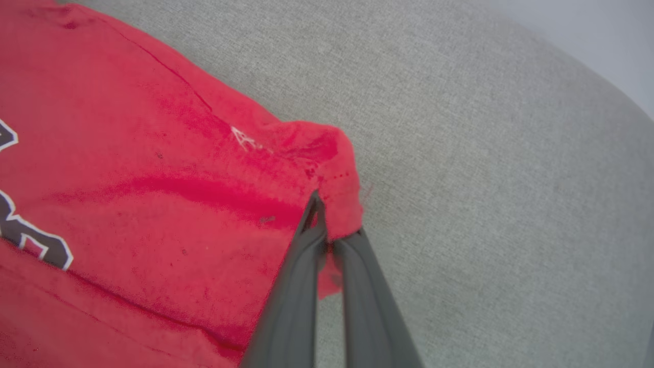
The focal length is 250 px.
Determine whether point column 138, row 208 is positioned farther from the camera than point column 531, row 284.

no

distance camera point column 280, row 87
Give it in inches.

7.0

Looking at this photo, what's the depth of point column 409, row 314 (inches)?

6.5

Estimate how far from the lens point column 115, row 18 is. Give it in inches.

6.7

Checking: how far is point column 531, row 284 from point column 199, row 115 (inches)?

10.5

the depth at point column 199, row 115 (inches)?

6.5

